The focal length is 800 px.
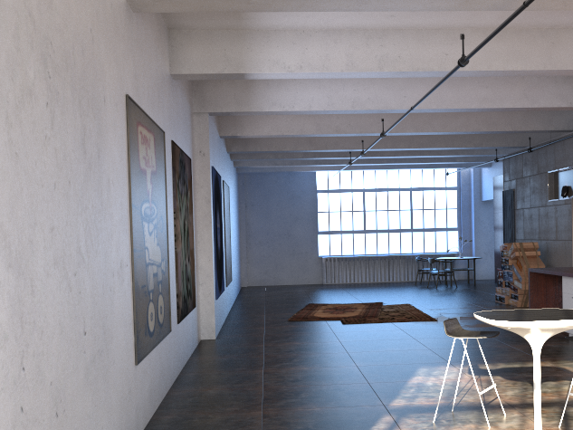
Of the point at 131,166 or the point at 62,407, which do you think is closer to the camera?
the point at 62,407

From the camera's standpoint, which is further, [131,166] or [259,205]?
[259,205]

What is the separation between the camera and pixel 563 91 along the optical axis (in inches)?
492

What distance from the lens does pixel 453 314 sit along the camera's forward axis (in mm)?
14822

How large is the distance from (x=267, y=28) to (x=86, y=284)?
545 cm

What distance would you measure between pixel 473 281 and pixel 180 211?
572 inches

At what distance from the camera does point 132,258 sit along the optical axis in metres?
6.33

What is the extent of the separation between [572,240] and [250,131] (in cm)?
642

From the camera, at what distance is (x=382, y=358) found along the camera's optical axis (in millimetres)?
9916

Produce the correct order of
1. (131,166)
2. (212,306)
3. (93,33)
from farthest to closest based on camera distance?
(212,306) > (131,166) > (93,33)

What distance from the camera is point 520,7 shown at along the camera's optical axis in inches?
250

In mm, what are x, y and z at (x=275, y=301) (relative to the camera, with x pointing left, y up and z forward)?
(255, -2070, 19027)

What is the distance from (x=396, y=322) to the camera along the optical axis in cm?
1379

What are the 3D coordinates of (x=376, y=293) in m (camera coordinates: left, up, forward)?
(-2.32, -2.04, 20.60)

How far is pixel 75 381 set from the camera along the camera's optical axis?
438 centimetres

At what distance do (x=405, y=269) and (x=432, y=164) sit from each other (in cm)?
353

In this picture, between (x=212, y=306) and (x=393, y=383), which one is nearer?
(x=393, y=383)

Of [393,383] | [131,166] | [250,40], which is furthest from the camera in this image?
[250,40]

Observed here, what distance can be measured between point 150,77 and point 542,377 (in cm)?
500

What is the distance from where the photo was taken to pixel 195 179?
40.7 ft

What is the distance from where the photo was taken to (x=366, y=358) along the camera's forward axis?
32.7 ft

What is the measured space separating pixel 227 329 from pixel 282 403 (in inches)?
250

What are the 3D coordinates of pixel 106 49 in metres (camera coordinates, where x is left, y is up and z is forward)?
(1.23, 1.13, 5.65)
